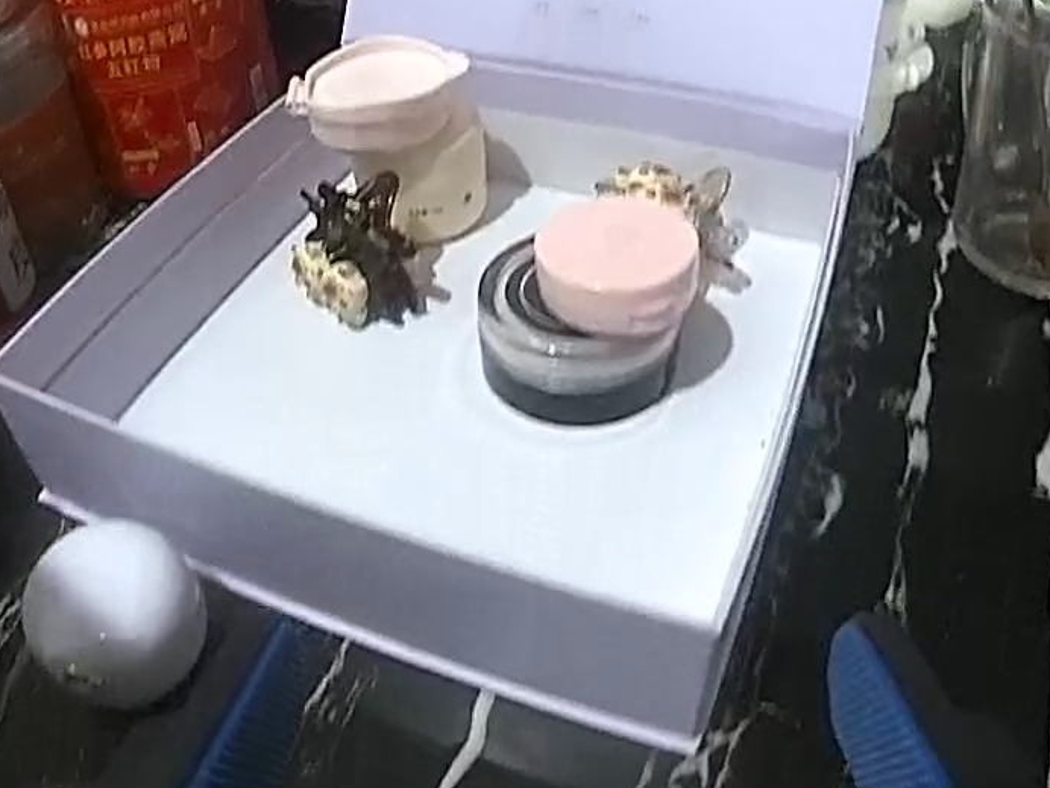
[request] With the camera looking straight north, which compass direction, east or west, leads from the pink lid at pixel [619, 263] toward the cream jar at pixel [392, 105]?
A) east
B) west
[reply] B)
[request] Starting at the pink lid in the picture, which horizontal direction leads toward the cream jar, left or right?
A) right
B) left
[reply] B)
